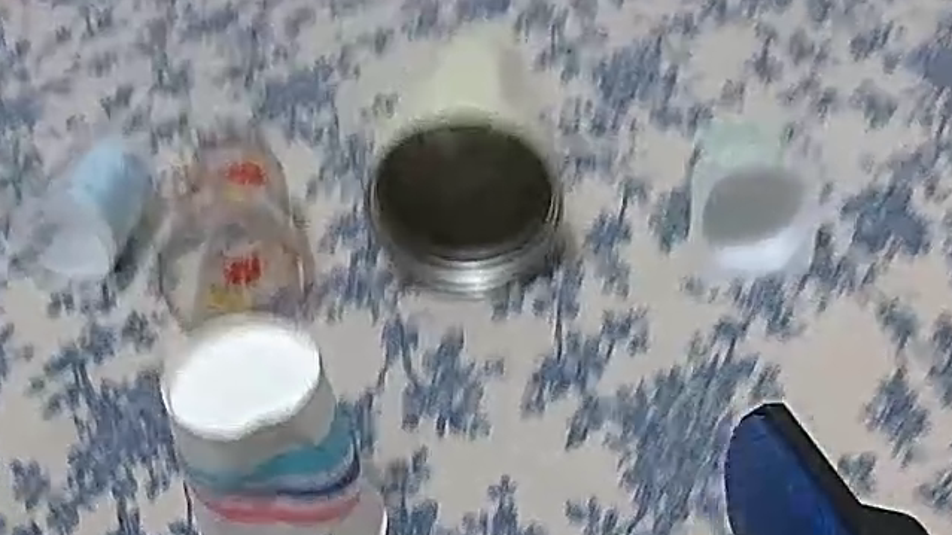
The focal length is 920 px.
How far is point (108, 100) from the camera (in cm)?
67.7
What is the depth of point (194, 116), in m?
0.632
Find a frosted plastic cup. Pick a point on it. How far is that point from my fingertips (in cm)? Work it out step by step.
Where the fingertips would meet: at (363, 414), depth ≈ 12.9 cm
Frosted plastic cup: at (289, 519), depth ≈ 28.4 cm
Forward = object depth − fingertip depth = 28.4 − 12.9 = 15.5 cm
Right of the fingertips ≈ -2.3 cm
Down from the fingertips ≈ 8.0 cm
Straight-line distance = √(forward² + right² + down²) = √(15.5² + (-2.3)² + 8.0²) = 17.6 cm
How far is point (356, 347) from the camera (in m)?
0.411
